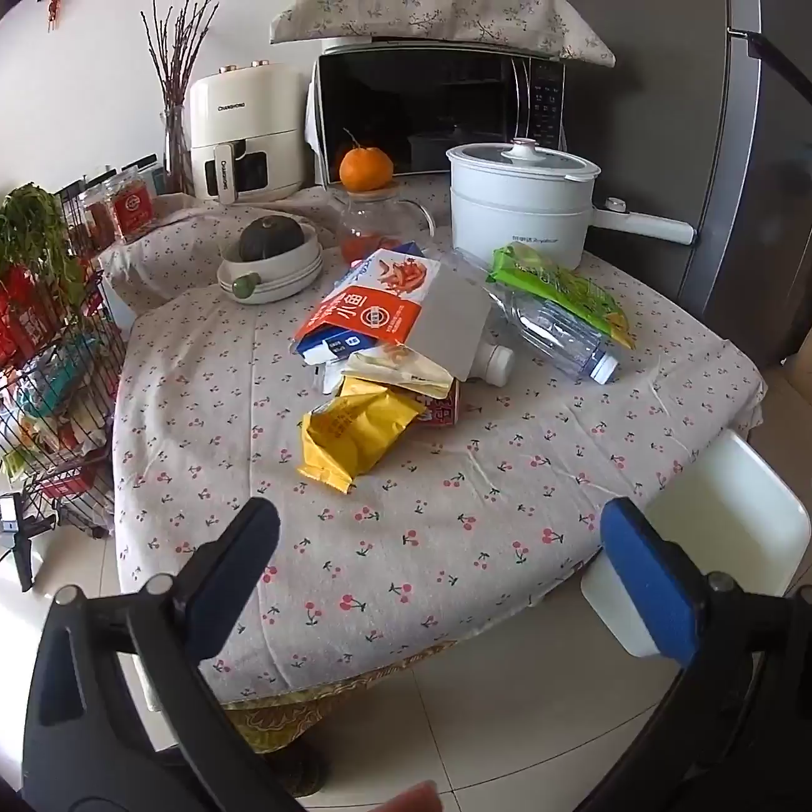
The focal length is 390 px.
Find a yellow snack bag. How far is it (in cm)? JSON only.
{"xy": [355, 430], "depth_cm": 30.5}
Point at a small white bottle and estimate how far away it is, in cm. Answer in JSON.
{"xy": [493, 362], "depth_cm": 36.5}
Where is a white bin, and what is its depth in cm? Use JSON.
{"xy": [716, 531], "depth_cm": 43.5}
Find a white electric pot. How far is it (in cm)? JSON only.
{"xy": [520, 200], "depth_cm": 44.9}
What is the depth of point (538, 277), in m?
0.38
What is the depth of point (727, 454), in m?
0.41
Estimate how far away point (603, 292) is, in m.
0.46
